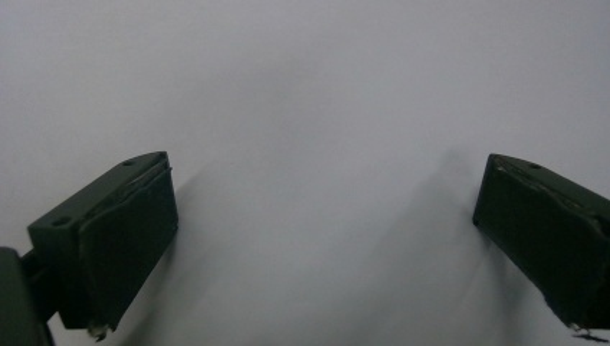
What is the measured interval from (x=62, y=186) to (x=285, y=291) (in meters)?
0.082

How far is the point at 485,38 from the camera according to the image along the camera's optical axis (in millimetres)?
137

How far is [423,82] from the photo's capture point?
0.126 metres

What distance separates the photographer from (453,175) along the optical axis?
11.0 centimetres

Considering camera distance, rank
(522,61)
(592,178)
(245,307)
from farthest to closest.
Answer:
(522,61)
(592,178)
(245,307)

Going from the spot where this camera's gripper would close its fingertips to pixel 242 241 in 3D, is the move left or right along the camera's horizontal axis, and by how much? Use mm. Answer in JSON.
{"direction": "left", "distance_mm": 30}

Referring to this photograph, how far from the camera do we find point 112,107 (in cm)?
11.7

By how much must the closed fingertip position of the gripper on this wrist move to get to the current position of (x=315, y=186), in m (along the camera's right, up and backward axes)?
(-0.006, -0.003, 0.005)

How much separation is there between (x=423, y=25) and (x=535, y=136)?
66 mm

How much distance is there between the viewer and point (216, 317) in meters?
0.089

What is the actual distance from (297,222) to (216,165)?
0.114 ft

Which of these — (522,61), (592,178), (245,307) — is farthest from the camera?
(522,61)

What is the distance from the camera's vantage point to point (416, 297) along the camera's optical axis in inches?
3.69

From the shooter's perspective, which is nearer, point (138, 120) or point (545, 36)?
point (138, 120)

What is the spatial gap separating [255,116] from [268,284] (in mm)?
60

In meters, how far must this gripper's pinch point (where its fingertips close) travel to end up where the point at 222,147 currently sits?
0.041

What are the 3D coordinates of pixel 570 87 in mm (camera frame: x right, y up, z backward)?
(109, 35, -127)

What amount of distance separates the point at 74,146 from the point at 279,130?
0.073 m

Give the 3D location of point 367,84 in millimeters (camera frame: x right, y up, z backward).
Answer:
(25, 36, -125)

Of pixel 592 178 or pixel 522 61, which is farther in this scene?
pixel 522 61

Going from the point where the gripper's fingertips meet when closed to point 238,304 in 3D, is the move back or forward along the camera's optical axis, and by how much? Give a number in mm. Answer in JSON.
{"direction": "back", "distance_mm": 21}

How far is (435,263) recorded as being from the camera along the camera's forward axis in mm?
98

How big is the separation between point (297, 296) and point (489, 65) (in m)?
0.121

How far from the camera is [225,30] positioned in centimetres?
13.4

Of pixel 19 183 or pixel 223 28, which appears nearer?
pixel 19 183

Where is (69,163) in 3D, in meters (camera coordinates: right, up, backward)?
(-0.081, 0.003, -0.107)

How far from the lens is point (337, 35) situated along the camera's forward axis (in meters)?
0.135
